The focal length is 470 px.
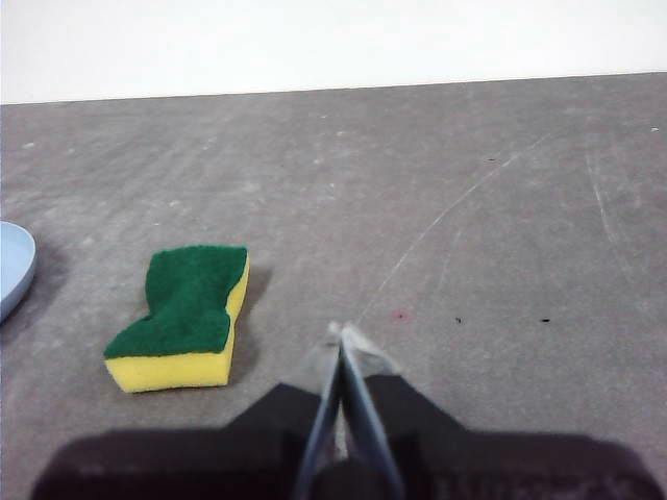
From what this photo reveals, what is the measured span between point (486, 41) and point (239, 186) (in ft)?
1.481

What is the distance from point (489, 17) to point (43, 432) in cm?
71.0

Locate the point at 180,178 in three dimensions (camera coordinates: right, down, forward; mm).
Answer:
(-176, -77, 514)

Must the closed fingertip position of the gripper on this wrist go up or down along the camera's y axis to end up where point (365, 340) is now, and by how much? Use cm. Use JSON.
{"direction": "down", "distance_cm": 3.2}

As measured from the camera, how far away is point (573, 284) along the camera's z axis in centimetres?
32.2

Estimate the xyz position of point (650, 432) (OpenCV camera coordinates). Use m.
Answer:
(0.151, 0.090, 0.229)

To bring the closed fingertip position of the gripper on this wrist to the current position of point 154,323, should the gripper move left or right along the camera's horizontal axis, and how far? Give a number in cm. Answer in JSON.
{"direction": "left", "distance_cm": 10.7}

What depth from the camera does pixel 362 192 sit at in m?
0.456

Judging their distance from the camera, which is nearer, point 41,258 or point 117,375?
point 117,375

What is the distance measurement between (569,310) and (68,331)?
0.333 metres

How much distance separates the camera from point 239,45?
733 mm

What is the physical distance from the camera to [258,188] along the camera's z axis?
0.483 meters

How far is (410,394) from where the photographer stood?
9.3cm

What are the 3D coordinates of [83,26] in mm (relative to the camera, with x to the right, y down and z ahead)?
(-403, -348, 737)

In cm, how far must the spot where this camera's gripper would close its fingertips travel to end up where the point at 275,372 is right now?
15.8

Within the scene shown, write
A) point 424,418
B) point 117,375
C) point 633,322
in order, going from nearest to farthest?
point 424,418 < point 117,375 < point 633,322

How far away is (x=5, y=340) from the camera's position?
1.047ft

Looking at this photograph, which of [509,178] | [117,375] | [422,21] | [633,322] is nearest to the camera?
[117,375]

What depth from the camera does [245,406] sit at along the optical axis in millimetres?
261

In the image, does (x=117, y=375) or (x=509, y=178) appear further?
(x=509, y=178)

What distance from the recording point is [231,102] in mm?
740

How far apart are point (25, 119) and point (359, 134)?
1.808 feet

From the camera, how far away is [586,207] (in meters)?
0.401

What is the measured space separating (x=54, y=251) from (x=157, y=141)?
0.829ft

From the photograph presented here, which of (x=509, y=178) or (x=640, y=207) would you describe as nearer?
(x=640, y=207)

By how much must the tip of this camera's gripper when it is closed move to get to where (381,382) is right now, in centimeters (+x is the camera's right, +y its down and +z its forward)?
(0.8, 0.2, -3.7)

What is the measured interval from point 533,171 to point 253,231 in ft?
0.909
